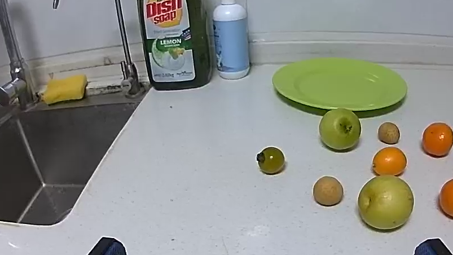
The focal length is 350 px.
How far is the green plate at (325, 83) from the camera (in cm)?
57.8
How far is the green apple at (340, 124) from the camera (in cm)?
40.8
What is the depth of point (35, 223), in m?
0.603
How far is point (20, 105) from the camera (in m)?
0.623
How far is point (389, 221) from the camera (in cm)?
28.2
